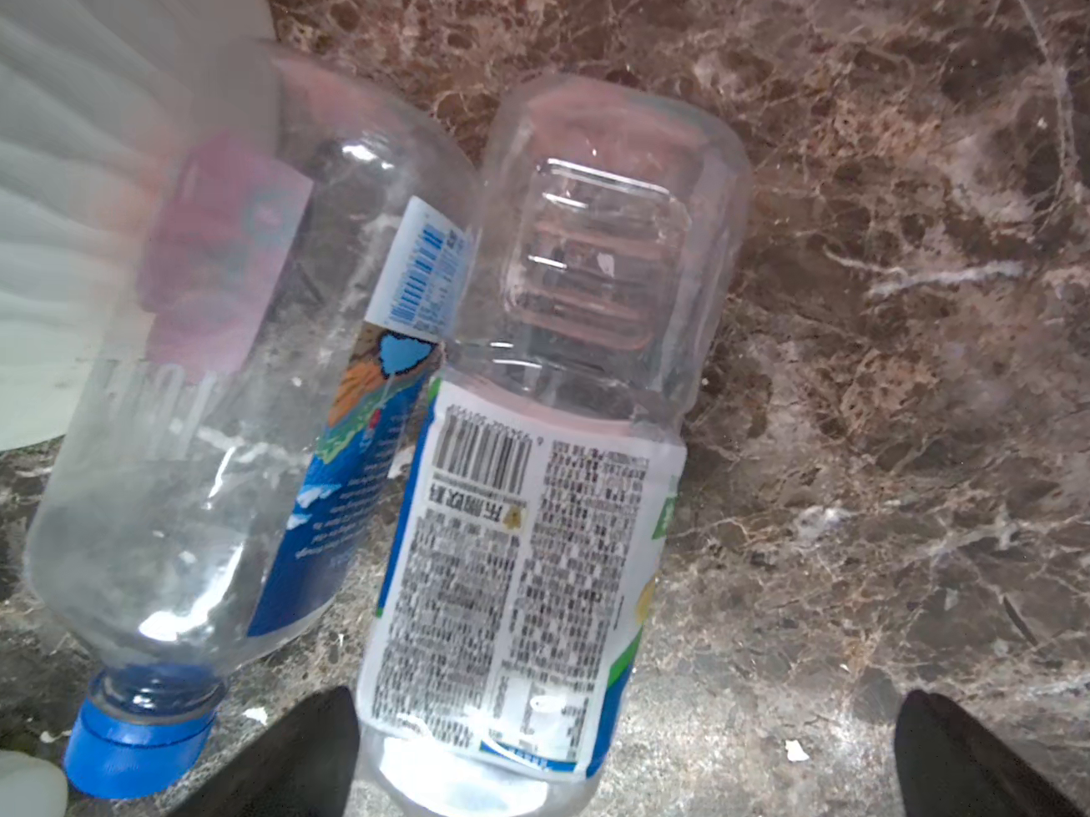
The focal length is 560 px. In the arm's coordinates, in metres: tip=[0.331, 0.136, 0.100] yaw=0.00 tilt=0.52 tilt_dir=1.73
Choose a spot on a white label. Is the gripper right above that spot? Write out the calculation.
White label: pixel (531, 536)
Where the gripper would land: (626, 656)
Offset right in the picture ≈ -0.020 m
Offset up in the picture ≈ 0.025 m
Picture right, in the arm's axes = (cos(yaw), sin(yaw)) = (cos(0.00), sin(0.00)) = (1.000, 0.000)
Picture up, in the arm's axes = (-sin(yaw), cos(yaw)) = (0.000, 1.000)
Move = offset right · picture right + offset up · picture up = -0.020 · (1.000, 0.000) + 0.025 · (0.000, 1.000) = (-0.020, 0.025) m
Target = tip + move = (0.331, 0.136) + (-0.020, 0.025) = (0.311, 0.161) m
Length of the move = √((-0.020)² + 0.025²) = 0.032 m
Lined up (within 0.02 m)? 0.032 ≥ 0.02, so no
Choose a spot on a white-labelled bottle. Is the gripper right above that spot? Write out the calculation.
White-labelled bottle: pixel (514, 602)
Where the gripper would land: (626, 656)
Offset right in the picture ≈ -0.023 m
Offset up in the picture ≈ 0.012 m
Picture right, in the arm's axes = (cos(yaw), sin(yaw)) = (cos(0.00), sin(0.00)) = (1.000, 0.000)
Picture up, in the arm's axes = (-sin(yaw), cos(yaw)) = (0.000, 1.000)
Move = offset right · picture right + offset up · picture up = -0.023 · (1.000, 0.000) + 0.012 · (0.000, 1.000) = (-0.023, 0.012) m
Target = tip + move = (0.331, 0.136) + (-0.023, 0.012) = (0.308, 0.148) m
Length of the move = √((-0.023)² + 0.012²) = 0.026 m
Lined up (within 0.02 m)? 0.026 ≥ 0.02, so no
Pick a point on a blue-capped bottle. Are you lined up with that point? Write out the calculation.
Blue-capped bottle: pixel (280, 324)
Where the gripper would land: (626, 656)
Offset right in the picture ≈ -0.077 m
Offset up in the picture ≈ 0.068 m
Picture right, in the arm's axes = (cos(yaw), sin(yaw)) = (cos(0.00), sin(0.00)) = (1.000, 0.000)
Picture up, in the arm's axes = (-sin(yaw), cos(yaw)) = (0.000, 1.000)
Move = offset right · picture right + offset up · picture up = -0.077 · (1.000, 0.000) + 0.068 · (0.000, 1.000) = (-0.077, 0.068) m
Target = tip + move = (0.331, 0.136) + (-0.077, 0.068) = (0.254, 0.204) m
Length of the move = √((-0.077)² + 0.068²) = 0.103 m
Lined up (within 0.02 m)? 0.103 ≥ 0.02, so no
